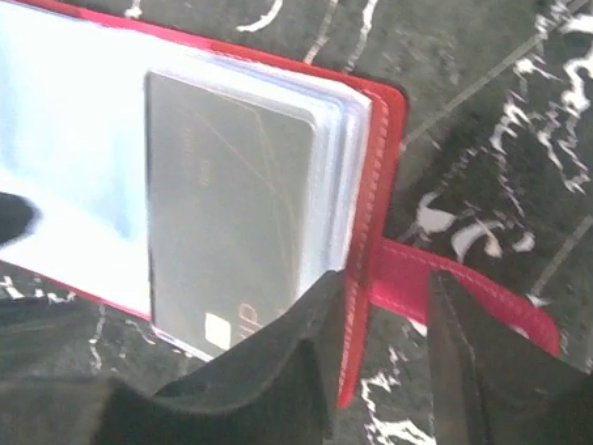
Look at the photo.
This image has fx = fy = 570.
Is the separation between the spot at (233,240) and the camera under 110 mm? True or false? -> false
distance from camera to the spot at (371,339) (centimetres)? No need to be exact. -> Somewhere near 17 cm.
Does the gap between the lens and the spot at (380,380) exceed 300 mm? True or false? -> false
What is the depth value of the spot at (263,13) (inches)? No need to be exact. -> Roughly 6 in.
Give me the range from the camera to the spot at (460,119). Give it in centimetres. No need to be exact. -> It's roughly 13 cm from the lens.
